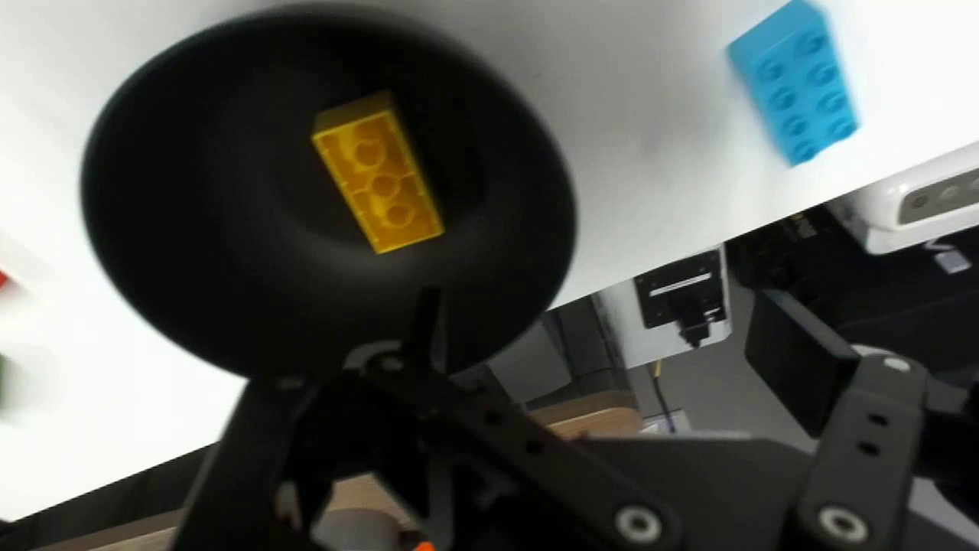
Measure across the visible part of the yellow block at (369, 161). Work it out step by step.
Actual size ≈ 6.0 cm
Endpoints: (345, 104), (405, 246)
Apparent size = sqrt((405 - 345)^2 + (246 - 104)^2) = 154 px
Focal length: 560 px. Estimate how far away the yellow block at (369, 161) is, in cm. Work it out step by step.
Depth = focal length * actual size / apparent size = 560 * 6.0 / 154 = 21.8 cm
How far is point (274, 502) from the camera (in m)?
0.08
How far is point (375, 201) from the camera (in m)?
0.22
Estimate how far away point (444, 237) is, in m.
0.27
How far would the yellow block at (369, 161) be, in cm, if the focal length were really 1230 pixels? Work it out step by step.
Depth = focal length * actual size / apparent size = 1230 * 6.0 / 154 = 47.9 cm
